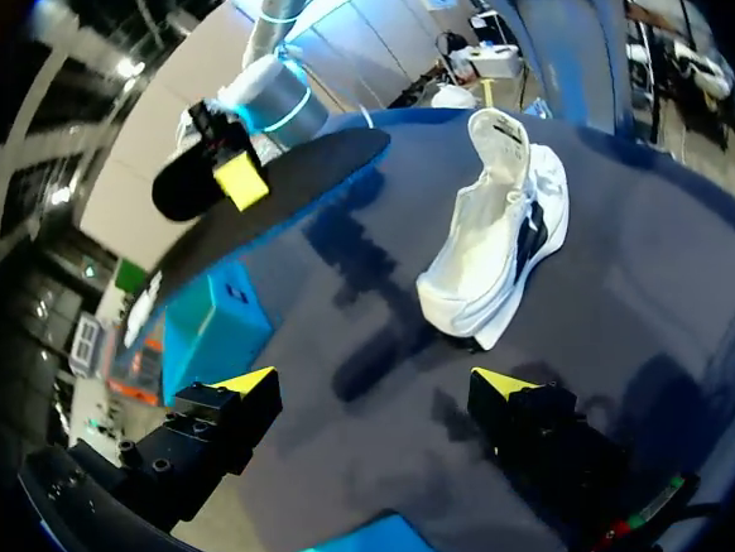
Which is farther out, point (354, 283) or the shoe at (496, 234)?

point (354, 283)

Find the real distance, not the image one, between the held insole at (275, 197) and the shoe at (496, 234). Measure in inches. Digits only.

8.5

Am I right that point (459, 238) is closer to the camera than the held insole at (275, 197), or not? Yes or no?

No

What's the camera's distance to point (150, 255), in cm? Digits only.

196.0

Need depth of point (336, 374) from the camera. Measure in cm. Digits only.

38.2

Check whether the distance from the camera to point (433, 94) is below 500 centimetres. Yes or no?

Yes

